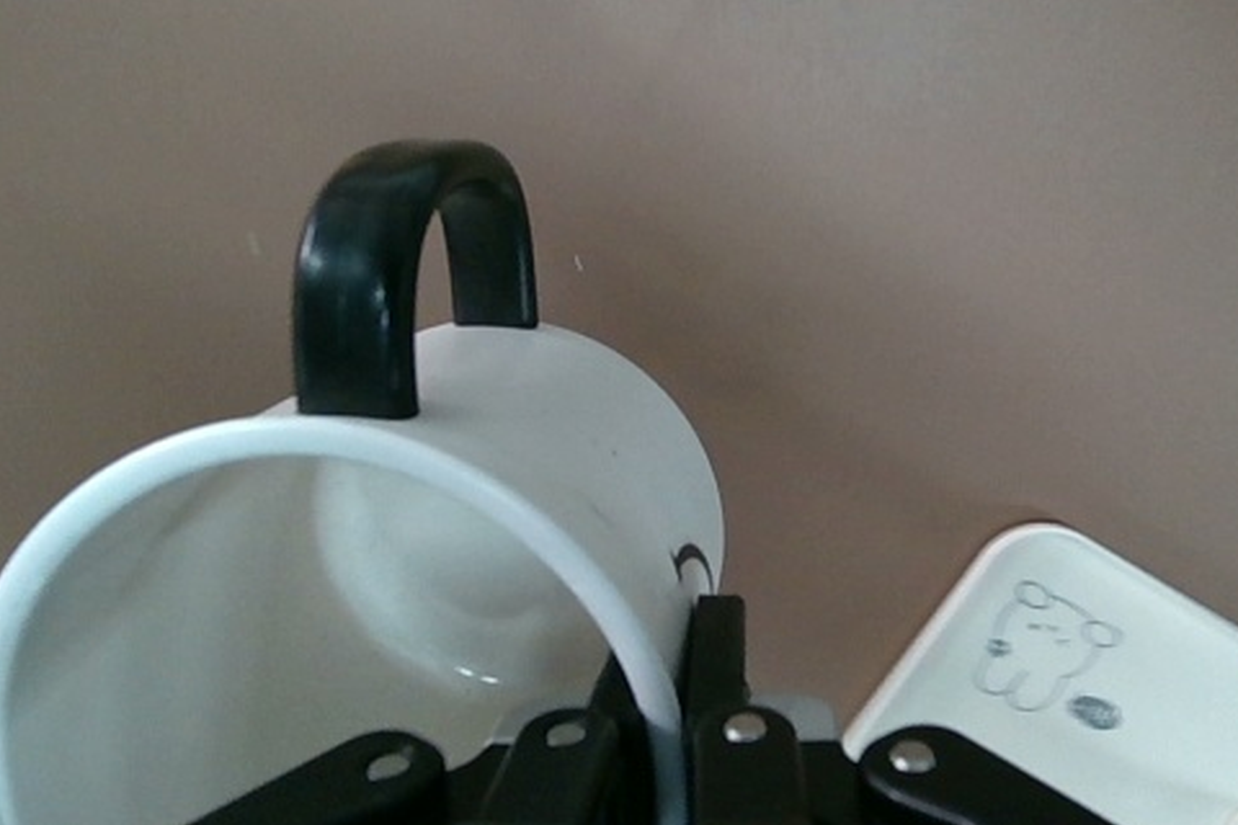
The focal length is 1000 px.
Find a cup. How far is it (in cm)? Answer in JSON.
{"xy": [421, 547], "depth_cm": 20.6}
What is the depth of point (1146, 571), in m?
0.486
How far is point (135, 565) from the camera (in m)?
0.157
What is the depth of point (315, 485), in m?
0.199
